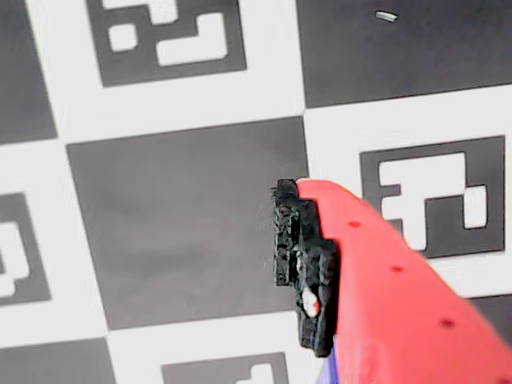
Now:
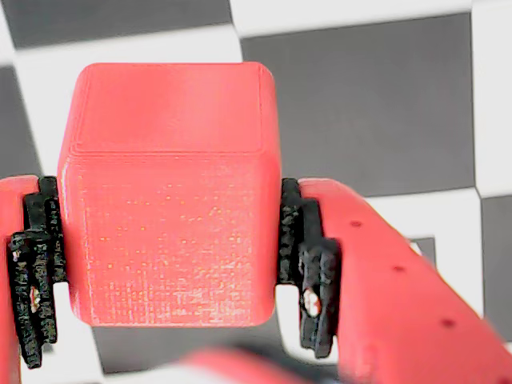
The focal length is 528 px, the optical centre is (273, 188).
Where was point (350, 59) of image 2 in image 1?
out of view
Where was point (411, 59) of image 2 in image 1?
out of view
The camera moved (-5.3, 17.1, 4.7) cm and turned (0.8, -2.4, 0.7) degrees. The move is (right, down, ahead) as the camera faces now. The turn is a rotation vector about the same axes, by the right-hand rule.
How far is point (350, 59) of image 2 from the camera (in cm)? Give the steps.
In image 1: out of view, so can't triangulate
Estimated depth ~ 16.8 cm
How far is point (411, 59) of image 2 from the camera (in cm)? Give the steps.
In image 1: out of view, so can't triangulate
Estimated depth ~ 16.7 cm
